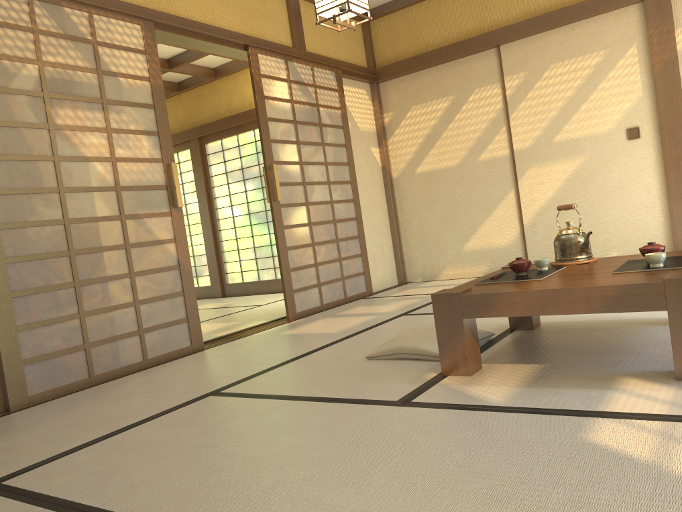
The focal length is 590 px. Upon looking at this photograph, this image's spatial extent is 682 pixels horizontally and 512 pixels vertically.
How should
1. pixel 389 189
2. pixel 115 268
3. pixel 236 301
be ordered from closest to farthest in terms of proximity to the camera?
pixel 115 268 → pixel 389 189 → pixel 236 301

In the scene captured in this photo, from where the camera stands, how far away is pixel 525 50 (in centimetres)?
563

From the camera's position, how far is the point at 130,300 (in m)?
3.69

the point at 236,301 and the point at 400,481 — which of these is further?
the point at 236,301

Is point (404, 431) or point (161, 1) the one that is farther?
point (161, 1)

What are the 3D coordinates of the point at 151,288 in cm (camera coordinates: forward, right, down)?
(382, -122, 21)

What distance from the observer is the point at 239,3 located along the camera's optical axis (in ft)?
16.1

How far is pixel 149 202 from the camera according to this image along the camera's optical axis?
3.87 m

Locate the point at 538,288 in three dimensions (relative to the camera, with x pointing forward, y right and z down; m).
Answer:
(2.26, 0.75, 0.13)

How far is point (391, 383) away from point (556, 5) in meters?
4.42

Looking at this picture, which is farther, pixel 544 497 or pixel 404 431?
pixel 404 431

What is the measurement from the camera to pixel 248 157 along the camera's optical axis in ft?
25.5

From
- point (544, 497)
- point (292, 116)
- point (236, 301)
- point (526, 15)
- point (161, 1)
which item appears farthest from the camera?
point (236, 301)

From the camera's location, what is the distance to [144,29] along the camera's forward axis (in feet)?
13.0

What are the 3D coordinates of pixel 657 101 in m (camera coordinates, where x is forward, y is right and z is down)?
(4.99, 2.66, -1.30)

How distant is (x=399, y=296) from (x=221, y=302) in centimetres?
286

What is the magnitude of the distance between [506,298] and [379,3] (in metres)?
4.89

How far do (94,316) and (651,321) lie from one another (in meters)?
3.03

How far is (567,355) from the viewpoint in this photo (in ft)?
8.35

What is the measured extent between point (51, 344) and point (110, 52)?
1830 mm

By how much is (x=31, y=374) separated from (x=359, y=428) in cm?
205

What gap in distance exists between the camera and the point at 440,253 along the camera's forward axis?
21.0 ft

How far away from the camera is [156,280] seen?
3859mm
